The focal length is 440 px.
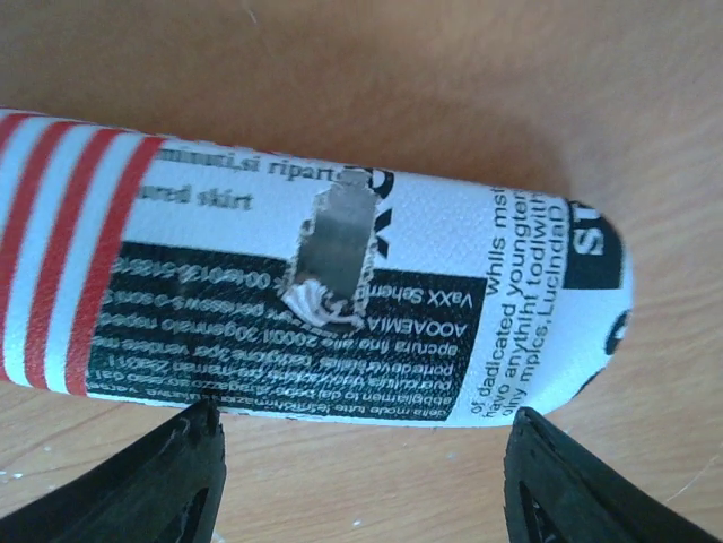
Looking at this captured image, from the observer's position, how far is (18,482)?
0.176 metres

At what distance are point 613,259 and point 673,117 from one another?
4.0 cm

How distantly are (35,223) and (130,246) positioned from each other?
0.017 metres

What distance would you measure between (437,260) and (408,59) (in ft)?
0.146

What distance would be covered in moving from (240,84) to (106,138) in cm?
3.0

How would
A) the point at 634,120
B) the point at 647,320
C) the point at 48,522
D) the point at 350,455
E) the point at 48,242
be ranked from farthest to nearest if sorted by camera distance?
1. the point at 350,455
2. the point at 647,320
3. the point at 634,120
4. the point at 48,242
5. the point at 48,522

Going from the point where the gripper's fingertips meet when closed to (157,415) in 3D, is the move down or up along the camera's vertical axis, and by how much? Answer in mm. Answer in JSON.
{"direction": "down", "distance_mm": 19}

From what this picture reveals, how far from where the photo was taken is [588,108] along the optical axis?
0.327 ft

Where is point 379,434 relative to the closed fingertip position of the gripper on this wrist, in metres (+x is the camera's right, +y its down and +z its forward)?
(0.005, 0.028, 0.066)

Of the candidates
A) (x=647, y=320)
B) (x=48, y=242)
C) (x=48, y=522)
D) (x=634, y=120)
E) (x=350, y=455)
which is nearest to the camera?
(x=48, y=522)

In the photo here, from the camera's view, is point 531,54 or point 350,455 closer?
point 531,54

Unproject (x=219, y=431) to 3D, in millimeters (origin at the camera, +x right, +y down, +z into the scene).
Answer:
(-29, 34, 91)

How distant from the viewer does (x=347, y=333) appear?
8.5 cm

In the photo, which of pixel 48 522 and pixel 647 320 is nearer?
pixel 48 522

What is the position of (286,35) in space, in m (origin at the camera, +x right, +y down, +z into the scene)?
(-0.016, -0.049, 0.091)

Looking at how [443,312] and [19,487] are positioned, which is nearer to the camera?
[443,312]

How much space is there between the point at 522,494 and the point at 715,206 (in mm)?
90

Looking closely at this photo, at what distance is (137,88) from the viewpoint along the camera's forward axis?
0.097 metres

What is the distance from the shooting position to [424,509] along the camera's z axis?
189 millimetres

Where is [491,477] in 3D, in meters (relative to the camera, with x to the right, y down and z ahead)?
(0.053, 0.084, 0.177)

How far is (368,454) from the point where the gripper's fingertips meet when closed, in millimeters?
81

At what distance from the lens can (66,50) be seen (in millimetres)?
92

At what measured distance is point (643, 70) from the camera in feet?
0.313

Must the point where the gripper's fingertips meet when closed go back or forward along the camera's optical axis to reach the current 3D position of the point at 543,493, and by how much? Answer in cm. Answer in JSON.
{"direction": "back", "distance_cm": 2.0}

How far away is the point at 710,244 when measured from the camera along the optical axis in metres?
0.119

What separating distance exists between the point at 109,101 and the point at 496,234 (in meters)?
0.089

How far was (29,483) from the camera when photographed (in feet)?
0.578
